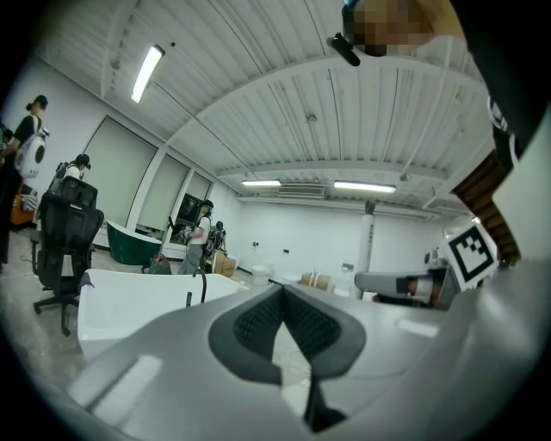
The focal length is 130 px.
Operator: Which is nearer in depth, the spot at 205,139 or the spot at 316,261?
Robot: the spot at 205,139
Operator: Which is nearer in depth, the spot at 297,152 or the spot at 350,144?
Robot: the spot at 350,144
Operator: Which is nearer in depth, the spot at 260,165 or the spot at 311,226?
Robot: the spot at 260,165
